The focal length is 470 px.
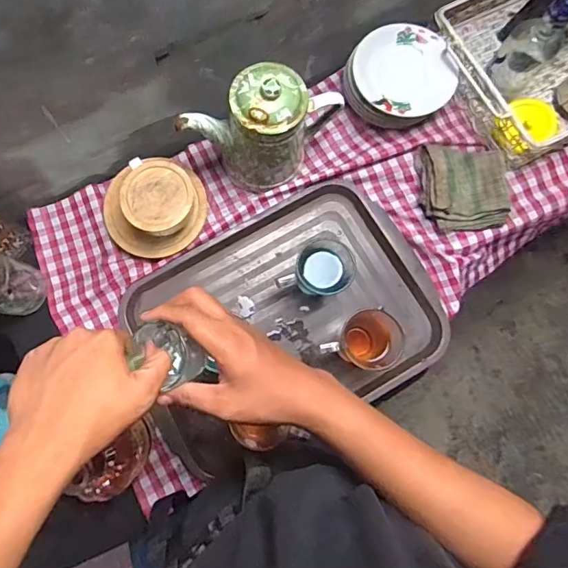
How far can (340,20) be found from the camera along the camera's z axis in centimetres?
63.2

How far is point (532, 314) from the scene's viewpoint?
61.16 inches

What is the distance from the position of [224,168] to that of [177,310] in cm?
40.0

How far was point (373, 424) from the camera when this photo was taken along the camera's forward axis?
1.356 feet

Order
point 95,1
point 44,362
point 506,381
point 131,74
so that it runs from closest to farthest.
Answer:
point 44,362, point 95,1, point 131,74, point 506,381

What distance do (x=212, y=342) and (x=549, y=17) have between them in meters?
0.572

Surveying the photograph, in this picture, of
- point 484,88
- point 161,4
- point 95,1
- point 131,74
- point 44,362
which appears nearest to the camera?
point 44,362

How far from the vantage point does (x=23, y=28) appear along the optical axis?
14.78 inches

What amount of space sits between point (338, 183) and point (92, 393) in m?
0.514

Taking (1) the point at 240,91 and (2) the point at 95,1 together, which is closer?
(2) the point at 95,1

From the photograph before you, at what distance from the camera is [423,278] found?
0.730 metres

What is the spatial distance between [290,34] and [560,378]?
1358mm

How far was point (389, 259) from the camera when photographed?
741 mm

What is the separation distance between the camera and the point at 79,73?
1.545ft

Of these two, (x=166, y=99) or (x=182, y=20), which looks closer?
(x=182, y=20)

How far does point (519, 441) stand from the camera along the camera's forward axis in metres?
1.497

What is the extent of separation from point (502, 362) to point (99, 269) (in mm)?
1235

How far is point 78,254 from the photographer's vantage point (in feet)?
2.295

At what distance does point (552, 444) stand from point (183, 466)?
48.52 inches

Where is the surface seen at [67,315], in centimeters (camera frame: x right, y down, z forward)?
(-32.7, 4.6, 68.1)

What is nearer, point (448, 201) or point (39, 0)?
point (39, 0)

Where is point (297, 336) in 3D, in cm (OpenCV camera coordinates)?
(1.4, 7.2, 71.5)

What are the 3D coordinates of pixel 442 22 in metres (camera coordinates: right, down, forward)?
(0.231, -0.387, 0.679)
